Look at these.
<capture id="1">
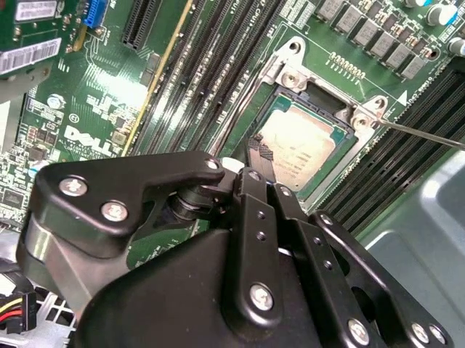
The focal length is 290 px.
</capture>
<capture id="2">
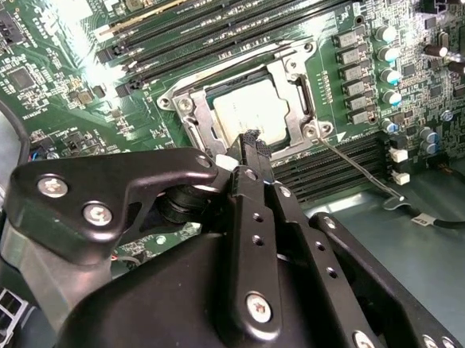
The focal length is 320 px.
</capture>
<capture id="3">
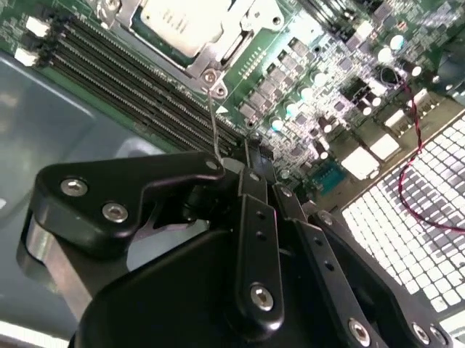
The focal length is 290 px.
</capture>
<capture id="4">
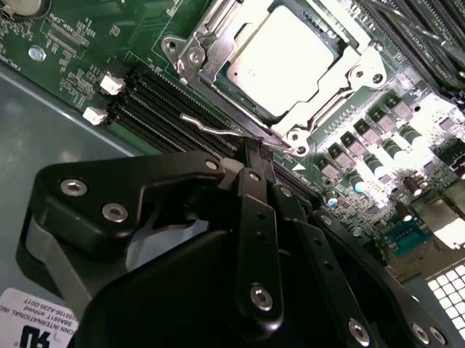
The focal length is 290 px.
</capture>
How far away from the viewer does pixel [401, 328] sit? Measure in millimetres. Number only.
78
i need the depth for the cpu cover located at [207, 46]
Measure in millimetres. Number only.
139
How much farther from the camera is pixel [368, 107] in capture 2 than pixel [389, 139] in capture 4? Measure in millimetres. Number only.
37
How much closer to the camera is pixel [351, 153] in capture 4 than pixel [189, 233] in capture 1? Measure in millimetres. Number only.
28
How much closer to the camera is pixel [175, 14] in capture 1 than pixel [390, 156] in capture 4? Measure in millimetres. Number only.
43
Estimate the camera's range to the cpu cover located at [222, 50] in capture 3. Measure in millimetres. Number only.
177
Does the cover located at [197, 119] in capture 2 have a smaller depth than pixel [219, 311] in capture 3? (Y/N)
N
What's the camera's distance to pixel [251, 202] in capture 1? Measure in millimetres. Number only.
100
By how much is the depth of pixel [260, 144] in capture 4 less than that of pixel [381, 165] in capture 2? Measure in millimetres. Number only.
73
